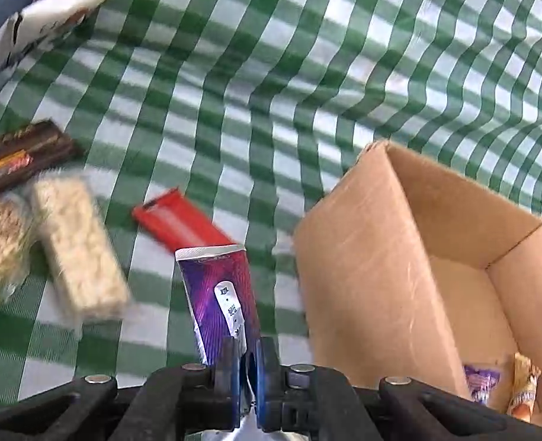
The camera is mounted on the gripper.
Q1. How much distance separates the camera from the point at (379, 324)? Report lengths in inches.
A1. Roughly 11.1 in.

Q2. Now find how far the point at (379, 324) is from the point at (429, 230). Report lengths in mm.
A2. Roughly 194 mm.

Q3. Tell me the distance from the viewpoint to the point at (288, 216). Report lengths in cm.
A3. Roughly 43.8 cm.

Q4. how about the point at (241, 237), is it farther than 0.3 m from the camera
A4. Yes.

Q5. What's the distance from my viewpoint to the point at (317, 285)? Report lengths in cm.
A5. Roughly 36.2 cm.

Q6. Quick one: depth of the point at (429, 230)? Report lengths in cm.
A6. Roughly 44.1 cm.

